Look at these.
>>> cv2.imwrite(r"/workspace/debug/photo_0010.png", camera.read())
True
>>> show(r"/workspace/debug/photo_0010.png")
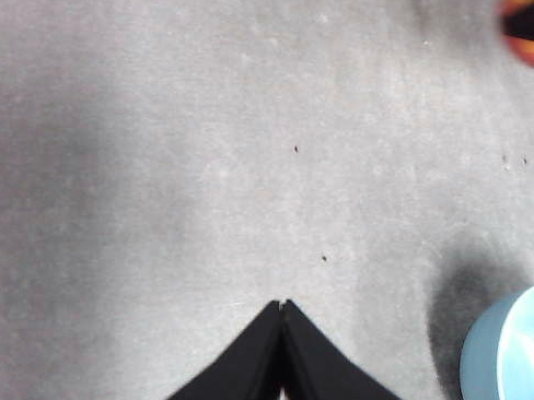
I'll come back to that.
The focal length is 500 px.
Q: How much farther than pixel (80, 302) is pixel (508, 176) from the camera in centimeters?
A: About 15.2cm
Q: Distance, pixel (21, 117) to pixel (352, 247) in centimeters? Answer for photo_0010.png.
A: About 20.5cm
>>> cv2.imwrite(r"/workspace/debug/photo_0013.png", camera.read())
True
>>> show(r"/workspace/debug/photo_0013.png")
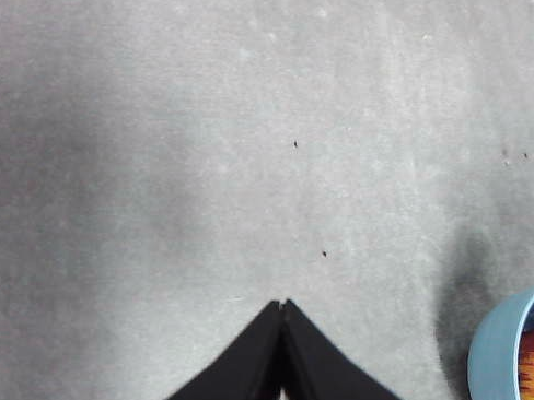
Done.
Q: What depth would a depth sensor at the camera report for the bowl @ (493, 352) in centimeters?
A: About 27.8cm
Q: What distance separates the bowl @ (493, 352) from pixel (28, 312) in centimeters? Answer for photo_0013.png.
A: About 24.7cm
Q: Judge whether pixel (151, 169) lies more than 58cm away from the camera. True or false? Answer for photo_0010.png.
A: False
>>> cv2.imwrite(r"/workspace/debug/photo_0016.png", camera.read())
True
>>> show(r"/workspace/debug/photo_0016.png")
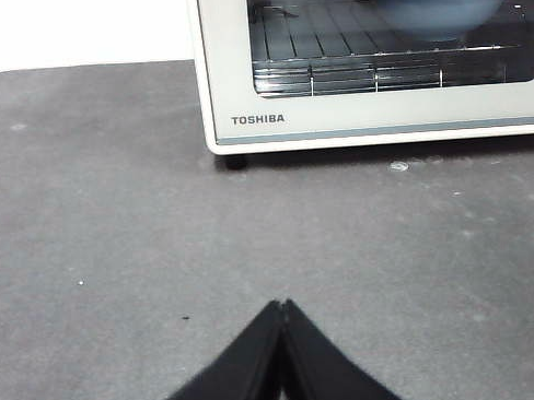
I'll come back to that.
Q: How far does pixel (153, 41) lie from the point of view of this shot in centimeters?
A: About 71.0cm
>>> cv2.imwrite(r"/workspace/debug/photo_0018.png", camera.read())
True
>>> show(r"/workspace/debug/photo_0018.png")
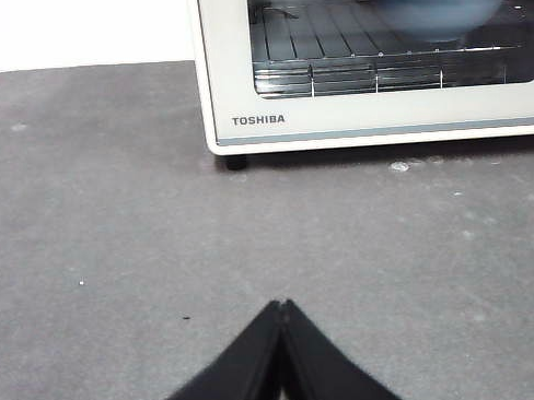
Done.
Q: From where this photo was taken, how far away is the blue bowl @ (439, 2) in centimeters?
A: About 35.3cm
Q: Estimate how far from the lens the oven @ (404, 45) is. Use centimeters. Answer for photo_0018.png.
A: About 37.0cm
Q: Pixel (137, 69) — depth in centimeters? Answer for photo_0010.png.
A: About 29.5cm
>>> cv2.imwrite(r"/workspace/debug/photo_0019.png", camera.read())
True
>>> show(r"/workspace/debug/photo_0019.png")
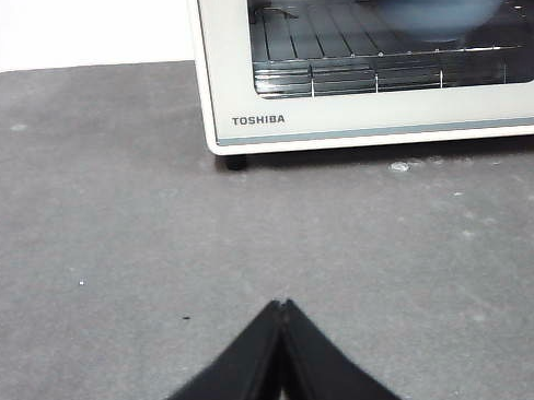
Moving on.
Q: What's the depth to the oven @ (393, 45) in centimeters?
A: About 37.0cm
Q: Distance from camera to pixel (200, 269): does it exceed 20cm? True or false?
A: True
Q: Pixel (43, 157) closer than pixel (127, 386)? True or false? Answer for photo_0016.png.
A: False
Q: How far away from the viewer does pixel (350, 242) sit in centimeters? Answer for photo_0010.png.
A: About 32.2cm
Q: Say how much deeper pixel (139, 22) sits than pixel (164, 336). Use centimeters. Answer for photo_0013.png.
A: About 4.4cm
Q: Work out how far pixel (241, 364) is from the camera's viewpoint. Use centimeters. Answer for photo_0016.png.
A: About 9.4cm
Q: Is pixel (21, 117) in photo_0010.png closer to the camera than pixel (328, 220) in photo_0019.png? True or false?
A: True
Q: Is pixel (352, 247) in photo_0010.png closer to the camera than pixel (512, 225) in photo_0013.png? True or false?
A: True
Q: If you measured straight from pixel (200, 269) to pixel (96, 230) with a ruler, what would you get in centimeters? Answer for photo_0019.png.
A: About 9.5cm
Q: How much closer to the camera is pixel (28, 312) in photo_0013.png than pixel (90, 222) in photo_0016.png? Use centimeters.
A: 14.1cm
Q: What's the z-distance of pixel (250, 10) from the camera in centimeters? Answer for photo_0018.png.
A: About 34.9cm
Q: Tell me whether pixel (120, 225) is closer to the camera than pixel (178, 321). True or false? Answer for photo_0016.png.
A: False
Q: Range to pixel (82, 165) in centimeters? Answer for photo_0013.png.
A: About 26.6cm
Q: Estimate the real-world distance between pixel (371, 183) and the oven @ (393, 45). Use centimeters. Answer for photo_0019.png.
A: About 10.7cm
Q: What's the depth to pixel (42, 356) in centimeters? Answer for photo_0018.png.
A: About 27.1cm
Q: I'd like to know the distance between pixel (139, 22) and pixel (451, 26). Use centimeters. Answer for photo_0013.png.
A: About 25.9cm
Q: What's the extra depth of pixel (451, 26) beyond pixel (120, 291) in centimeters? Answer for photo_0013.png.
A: About 16.1cm
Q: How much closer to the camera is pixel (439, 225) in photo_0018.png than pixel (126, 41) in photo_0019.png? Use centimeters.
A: 35.5cm
